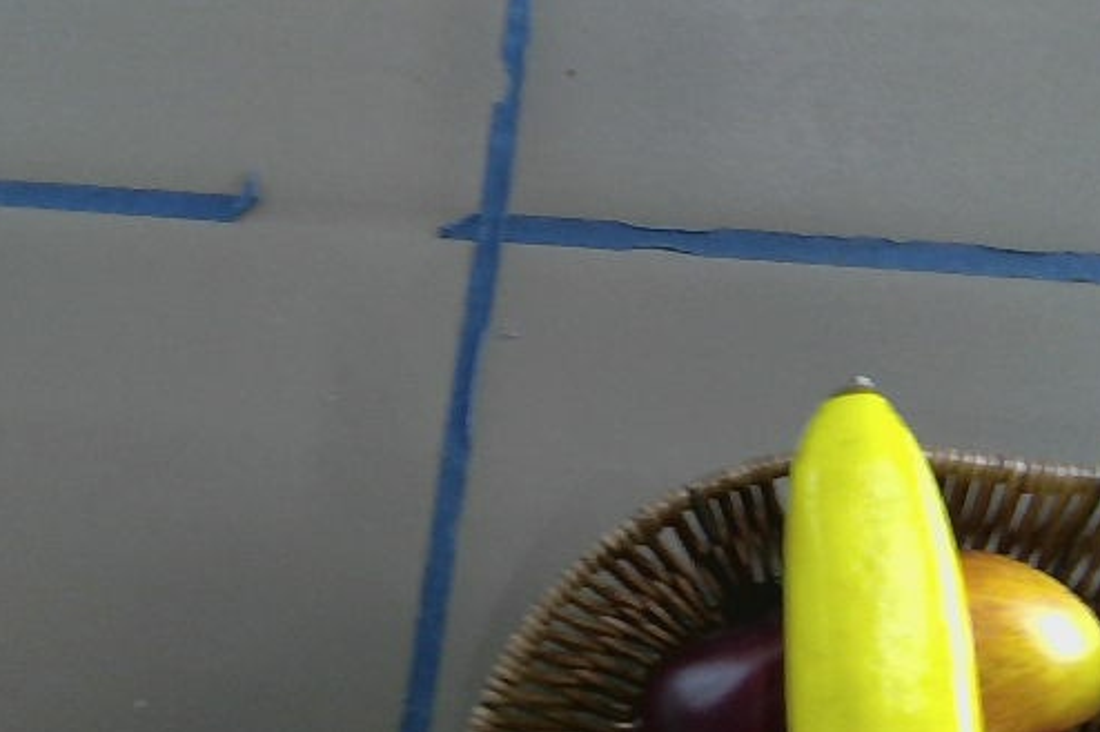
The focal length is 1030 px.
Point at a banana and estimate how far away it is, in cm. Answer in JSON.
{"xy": [885, 701], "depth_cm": 21.7}
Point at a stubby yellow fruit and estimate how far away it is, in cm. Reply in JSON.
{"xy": [1043, 646], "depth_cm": 25.7}
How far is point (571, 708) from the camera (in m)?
0.304
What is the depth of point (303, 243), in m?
0.363
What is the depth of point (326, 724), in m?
0.337
